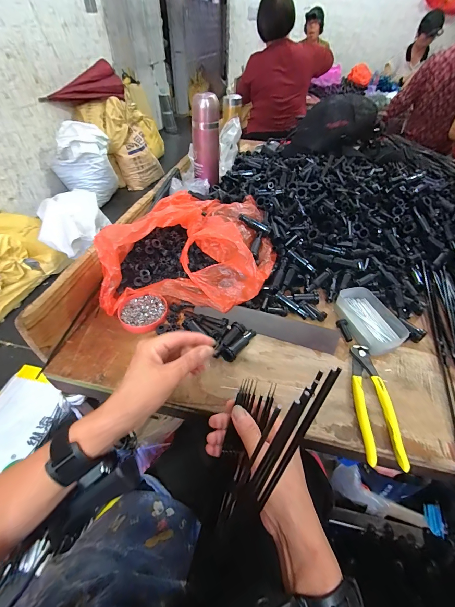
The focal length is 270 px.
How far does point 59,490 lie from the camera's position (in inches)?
10.59

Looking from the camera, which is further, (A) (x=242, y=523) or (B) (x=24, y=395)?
(B) (x=24, y=395)

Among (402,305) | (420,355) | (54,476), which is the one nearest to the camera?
(54,476)

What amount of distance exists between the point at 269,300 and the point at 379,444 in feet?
0.845

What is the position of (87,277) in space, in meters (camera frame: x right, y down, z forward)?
(-0.235, -0.043, 0.453)

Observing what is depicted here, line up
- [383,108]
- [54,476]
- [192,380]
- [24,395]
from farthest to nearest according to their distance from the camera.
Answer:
1. [383,108]
2. [24,395]
3. [192,380]
4. [54,476]

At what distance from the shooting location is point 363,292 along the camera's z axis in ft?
1.597

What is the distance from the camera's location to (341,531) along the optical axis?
0.744 metres

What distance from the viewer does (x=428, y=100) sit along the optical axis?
1.506m

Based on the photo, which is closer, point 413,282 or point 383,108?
point 413,282

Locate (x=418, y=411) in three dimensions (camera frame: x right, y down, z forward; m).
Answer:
(0.263, 0.148, 0.372)

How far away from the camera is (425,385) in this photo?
0.398 metres

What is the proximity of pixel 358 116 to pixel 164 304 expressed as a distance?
2.018ft

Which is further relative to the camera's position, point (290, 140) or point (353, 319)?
point (290, 140)

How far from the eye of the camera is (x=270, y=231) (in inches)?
21.13

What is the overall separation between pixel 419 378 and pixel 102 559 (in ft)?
1.637

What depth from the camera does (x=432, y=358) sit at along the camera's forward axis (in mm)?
428

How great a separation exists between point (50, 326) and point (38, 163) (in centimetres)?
246.3

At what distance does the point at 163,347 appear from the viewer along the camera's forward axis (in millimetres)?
306

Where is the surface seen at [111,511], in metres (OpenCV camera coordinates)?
(-0.169, 0.303, 0.393)

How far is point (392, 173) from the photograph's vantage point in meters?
0.674

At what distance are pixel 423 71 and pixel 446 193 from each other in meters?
1.394

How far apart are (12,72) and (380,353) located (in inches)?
108.42
